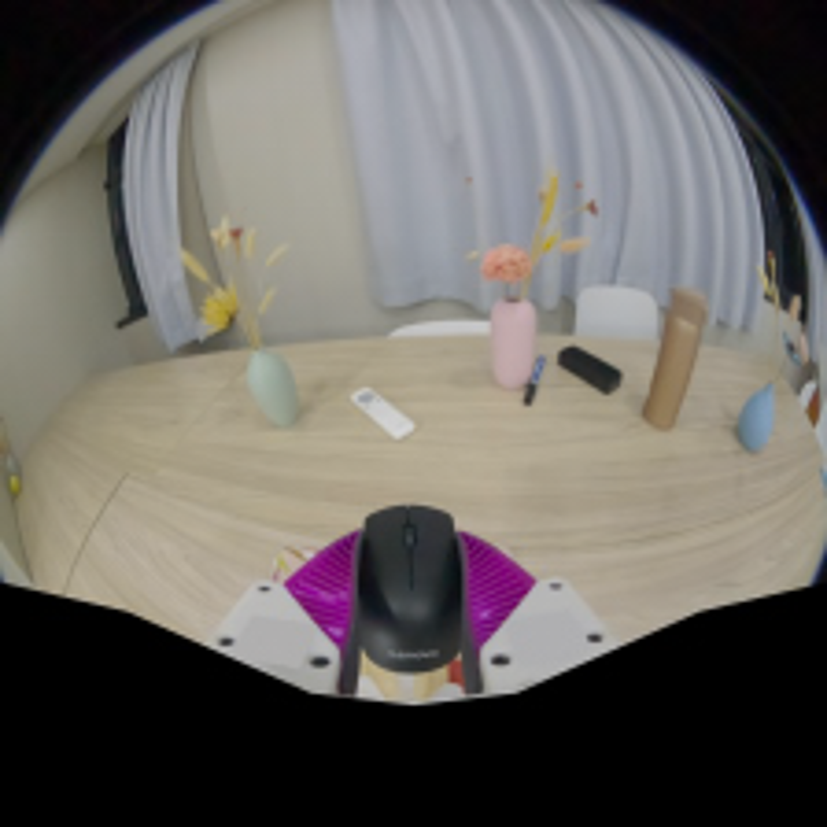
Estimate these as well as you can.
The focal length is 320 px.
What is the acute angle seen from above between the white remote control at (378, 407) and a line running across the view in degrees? 56 degrees.
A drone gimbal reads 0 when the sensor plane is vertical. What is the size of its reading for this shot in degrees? 38 degrees.
